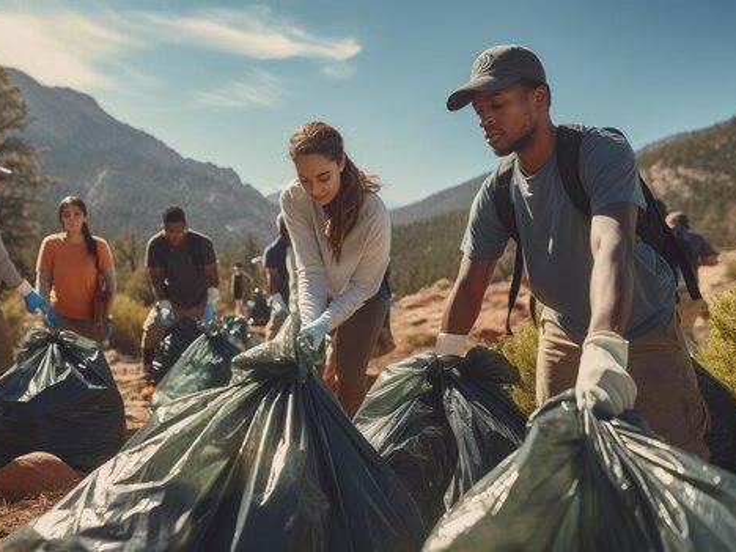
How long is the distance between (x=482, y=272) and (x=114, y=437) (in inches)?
102

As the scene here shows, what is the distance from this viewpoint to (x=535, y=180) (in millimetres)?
1916

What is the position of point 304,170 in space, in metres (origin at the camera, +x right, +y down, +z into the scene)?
(-0.26, -0.43, 2.43)

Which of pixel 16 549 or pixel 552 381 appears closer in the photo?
pixel 16 549

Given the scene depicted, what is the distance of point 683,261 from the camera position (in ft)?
6.42

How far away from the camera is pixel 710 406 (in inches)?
100

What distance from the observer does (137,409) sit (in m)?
5.49

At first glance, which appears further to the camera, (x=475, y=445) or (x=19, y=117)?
(x=19, y=117)

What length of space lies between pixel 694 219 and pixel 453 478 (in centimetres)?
4436

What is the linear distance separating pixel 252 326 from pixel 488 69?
10796mm

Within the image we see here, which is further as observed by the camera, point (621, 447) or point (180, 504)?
point (180, 504)

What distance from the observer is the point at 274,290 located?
626 centimetres

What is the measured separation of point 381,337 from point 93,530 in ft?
7.92

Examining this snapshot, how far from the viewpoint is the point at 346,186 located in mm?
2619

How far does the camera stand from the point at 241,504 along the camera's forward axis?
53.4 inches

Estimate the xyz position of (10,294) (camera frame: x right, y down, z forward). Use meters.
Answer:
(-7.97, 0.42, 12.99)

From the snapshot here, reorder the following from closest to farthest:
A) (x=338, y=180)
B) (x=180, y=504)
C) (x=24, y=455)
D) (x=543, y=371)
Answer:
(x=180, y=504), (x=543, y=371), (x=338, y=180), (x=24, y=455)

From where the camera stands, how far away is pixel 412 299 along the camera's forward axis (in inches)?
672

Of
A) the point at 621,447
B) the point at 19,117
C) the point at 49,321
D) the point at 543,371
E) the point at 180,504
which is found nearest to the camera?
the point at 621,447

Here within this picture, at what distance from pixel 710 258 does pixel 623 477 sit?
19.1ft

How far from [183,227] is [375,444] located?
3.84 meters

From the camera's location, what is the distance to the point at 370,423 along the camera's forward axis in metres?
2.04

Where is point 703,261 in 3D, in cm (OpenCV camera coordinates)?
(336, -14, 611)
